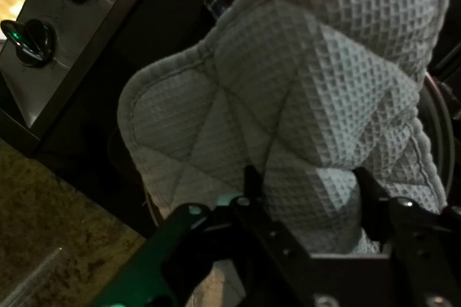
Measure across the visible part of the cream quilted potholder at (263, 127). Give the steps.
Physical size ≈ 15.9 cm
Opposite edges: (119, 127), (422, 127)
Size in pixels = 422 - 119 = 303 px
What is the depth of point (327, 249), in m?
0.148
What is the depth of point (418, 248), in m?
0.091
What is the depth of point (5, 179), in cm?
32.9
